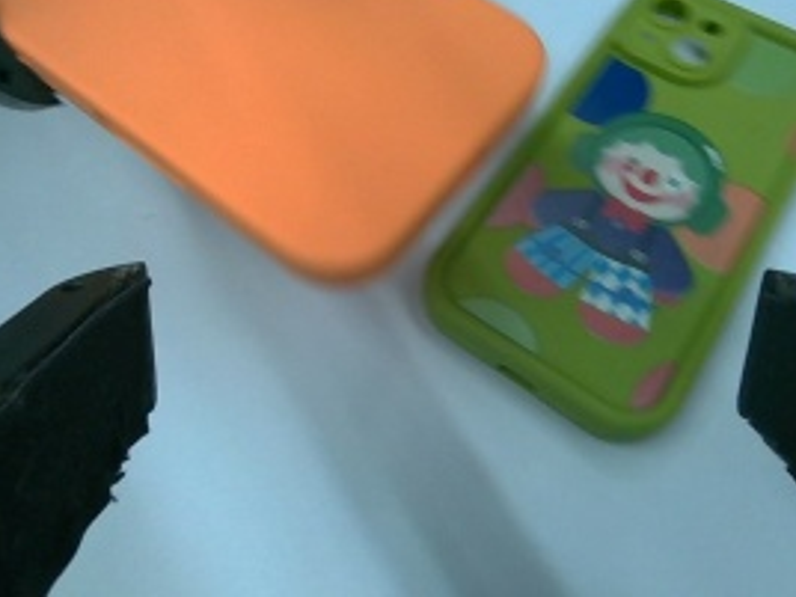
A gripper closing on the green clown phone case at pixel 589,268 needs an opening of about three inches.
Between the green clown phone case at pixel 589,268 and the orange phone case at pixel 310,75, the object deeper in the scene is the green clown phone case.
